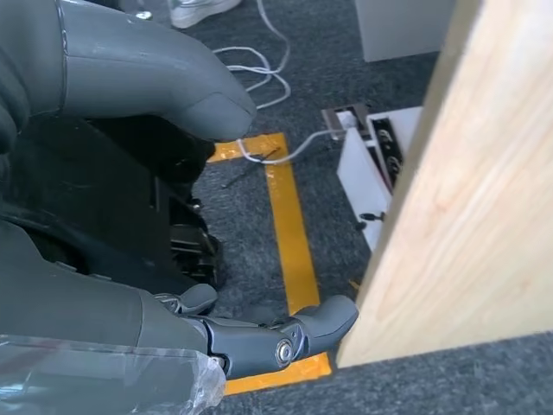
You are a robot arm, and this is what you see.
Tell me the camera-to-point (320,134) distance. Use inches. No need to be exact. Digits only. 36
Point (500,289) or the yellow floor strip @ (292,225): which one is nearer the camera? point (500,289)
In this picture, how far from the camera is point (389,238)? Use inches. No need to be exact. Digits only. 11
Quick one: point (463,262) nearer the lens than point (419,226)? no
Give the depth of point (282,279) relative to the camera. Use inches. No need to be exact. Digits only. 30
